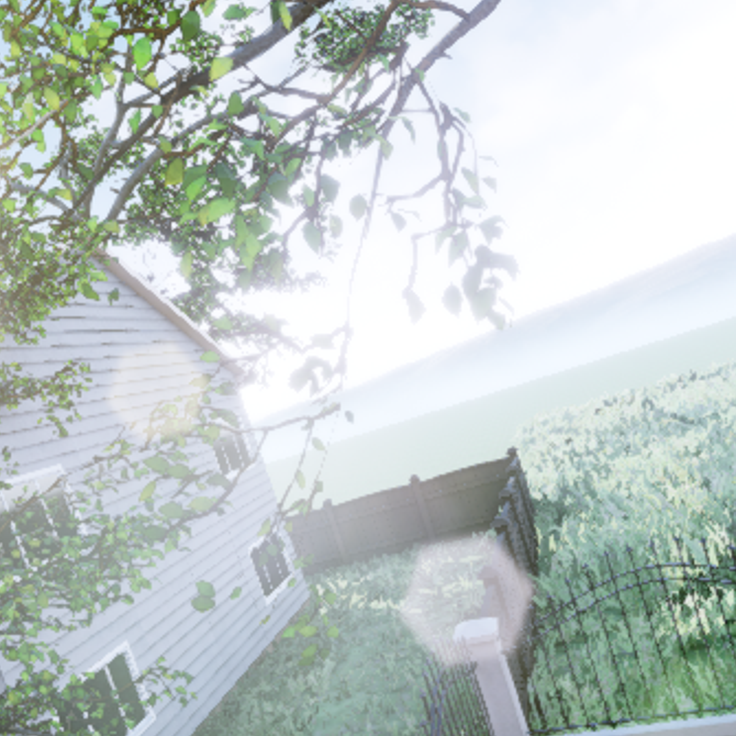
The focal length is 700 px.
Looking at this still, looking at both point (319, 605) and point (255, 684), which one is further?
point (255, 684)

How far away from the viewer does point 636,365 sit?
5744 centimetres

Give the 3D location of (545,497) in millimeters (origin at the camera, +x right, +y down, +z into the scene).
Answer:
(4986, 3887, 20503)

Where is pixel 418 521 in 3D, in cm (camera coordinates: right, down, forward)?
(136, 452, 1991)

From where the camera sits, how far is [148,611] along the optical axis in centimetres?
1113

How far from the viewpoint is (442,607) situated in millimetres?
14479

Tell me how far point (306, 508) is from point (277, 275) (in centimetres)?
225

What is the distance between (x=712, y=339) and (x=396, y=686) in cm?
5423

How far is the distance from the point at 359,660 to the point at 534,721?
4746 mm

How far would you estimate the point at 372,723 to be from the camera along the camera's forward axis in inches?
399

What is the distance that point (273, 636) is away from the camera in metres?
15.0

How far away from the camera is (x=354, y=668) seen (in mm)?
12469

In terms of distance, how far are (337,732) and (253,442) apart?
8.60 metres

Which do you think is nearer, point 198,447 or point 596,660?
point 596,660

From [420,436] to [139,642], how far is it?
47.2 meters

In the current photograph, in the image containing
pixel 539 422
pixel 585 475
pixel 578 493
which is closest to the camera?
pixel 578 493

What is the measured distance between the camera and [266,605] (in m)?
15.2

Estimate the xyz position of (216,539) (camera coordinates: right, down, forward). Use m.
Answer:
(-3.23, 3.66, 14.13)

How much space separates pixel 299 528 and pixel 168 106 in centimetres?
1736

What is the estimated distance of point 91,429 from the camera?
11481 mm

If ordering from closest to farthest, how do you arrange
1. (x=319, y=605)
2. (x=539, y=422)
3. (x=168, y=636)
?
(x=319, y=605)
(x=168, y=636)
(x=539, y=422)

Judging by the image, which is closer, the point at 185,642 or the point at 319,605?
the point at 319,605

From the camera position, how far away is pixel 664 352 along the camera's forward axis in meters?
60.7
